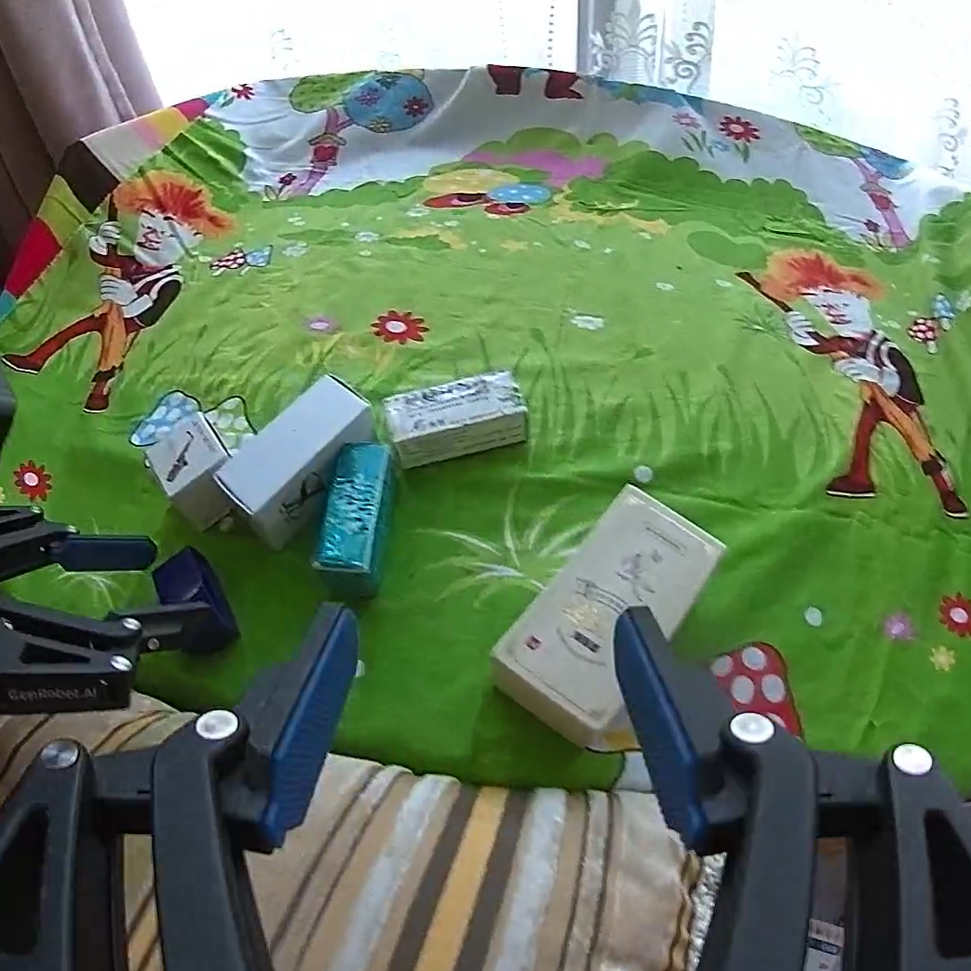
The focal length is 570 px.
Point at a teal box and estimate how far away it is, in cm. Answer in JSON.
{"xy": [357, 513], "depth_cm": 26.3}
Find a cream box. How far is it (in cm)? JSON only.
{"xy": [480, 412], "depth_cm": 30.2}
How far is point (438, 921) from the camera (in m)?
0.138
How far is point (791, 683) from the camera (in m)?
0.233
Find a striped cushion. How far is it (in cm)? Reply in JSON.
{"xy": [455, 934], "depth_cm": 13.4}
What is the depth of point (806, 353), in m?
0.354
